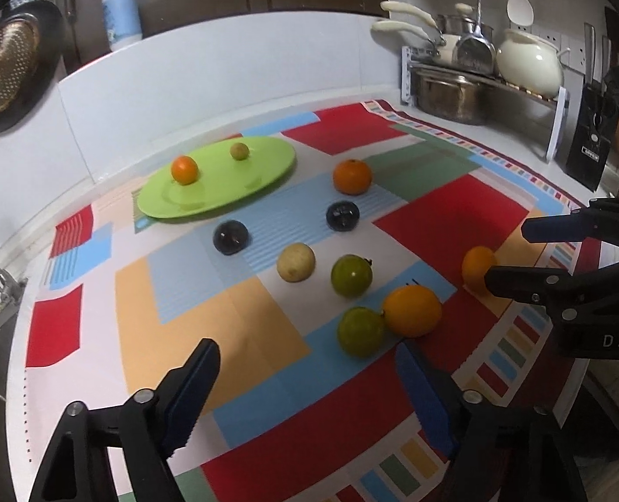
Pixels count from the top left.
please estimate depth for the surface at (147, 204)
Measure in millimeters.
Roughly 287 mm.

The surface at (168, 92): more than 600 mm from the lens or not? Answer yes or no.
No

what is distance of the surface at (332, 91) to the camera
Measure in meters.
Roughly 0.51 m.

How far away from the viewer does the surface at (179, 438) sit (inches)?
It's 2 in away.

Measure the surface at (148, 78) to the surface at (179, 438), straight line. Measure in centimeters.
roughly 47 cm

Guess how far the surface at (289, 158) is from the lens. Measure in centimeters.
The depth is 32 cm.

